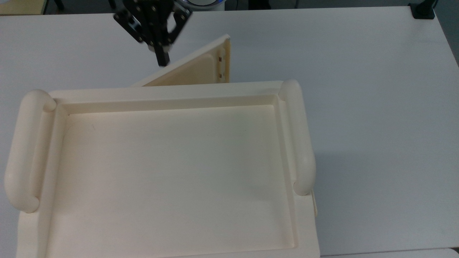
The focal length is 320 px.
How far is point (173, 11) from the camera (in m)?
0.501
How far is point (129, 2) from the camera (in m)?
0.489
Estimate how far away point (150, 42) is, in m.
0.526
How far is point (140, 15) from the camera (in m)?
0.491
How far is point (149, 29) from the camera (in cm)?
50.9
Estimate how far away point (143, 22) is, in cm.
50.0
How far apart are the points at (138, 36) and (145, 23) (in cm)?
3.1
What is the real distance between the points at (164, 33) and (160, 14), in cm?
3.4
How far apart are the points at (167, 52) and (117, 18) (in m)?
0.092
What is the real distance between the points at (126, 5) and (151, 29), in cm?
5.0
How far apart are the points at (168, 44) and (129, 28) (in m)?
0.065
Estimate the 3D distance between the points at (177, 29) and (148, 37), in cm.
5.4
